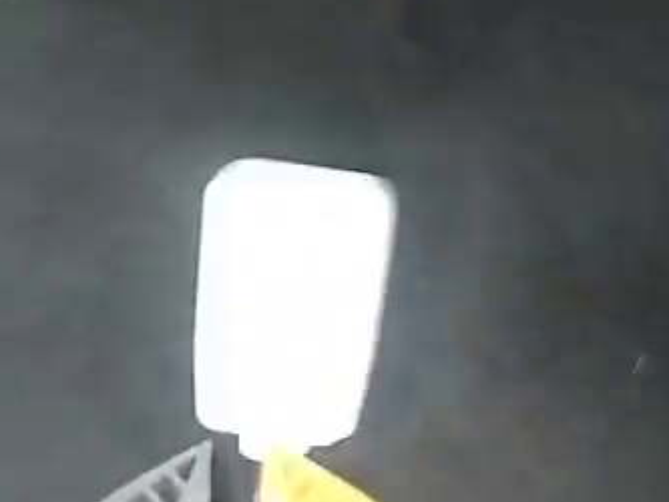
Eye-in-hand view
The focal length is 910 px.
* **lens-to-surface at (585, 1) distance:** 17.5 cm
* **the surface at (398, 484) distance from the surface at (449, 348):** 3.0 cm
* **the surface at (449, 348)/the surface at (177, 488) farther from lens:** the surface at (449, 348)
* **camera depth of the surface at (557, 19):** 17.6 cm
